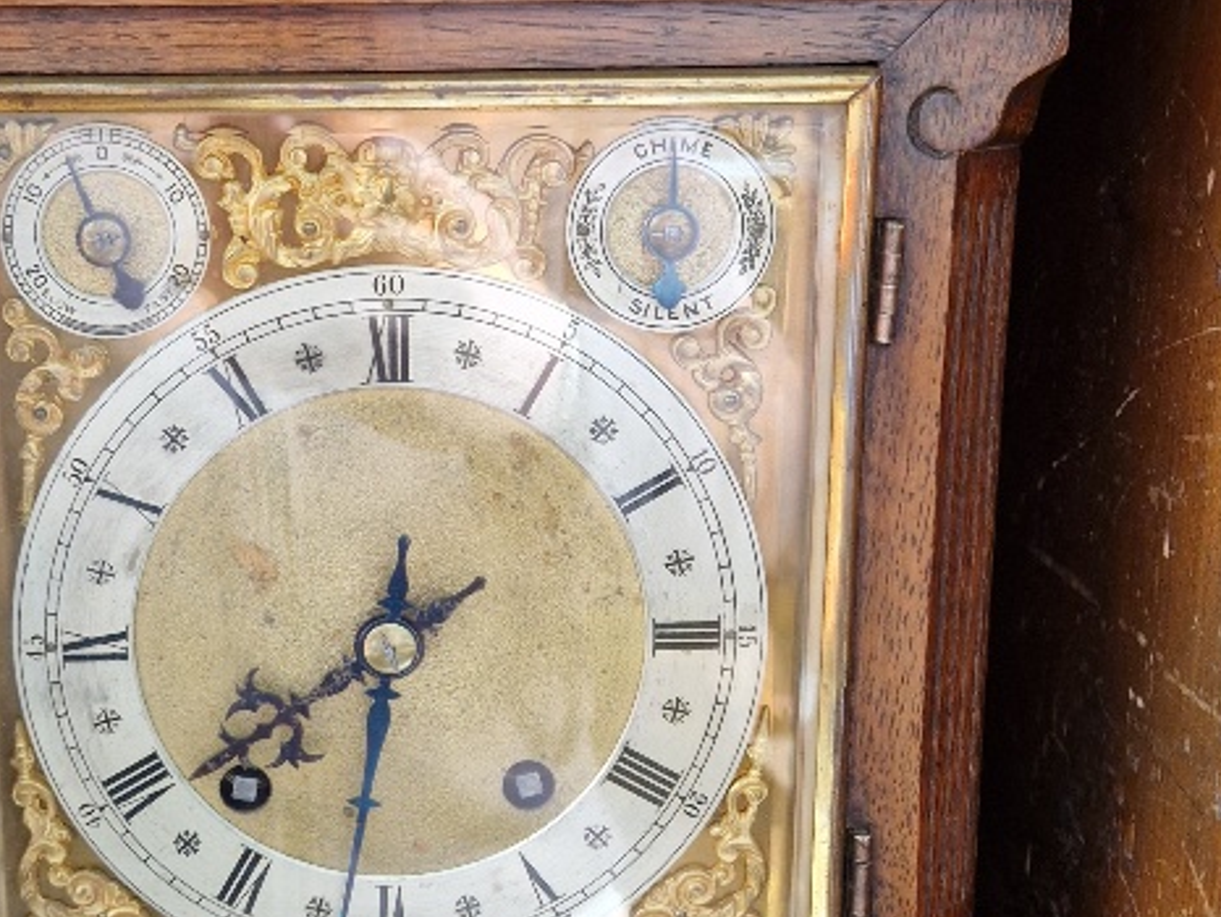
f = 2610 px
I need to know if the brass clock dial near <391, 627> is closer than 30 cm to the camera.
no

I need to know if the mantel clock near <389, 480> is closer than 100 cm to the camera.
yes

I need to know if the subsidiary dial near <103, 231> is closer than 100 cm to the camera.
yes

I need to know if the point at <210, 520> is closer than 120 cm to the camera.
yes

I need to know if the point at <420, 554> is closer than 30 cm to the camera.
no

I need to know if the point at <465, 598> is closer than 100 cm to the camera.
yes

